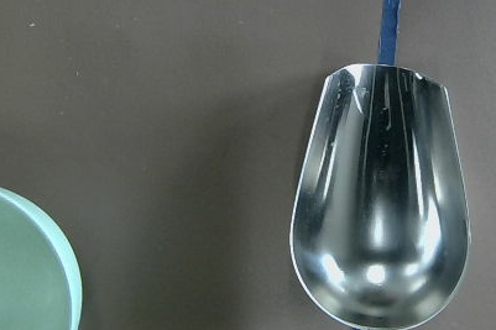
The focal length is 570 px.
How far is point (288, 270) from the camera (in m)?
0.349
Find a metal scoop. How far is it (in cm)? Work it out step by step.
Position in the image: (379, 237)
Opposite edges: (293, 230), (465, 259)
Apparent size = sqrt((465 - 293)^2 + (259 - 230)^2) = 174 px
Actual size: about 9.7 cm
Distance = focal length * actual size / apparent size = 570 * 9.7 / 174 = 31.8 cm
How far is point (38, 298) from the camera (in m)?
0.346
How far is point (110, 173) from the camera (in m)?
0.348
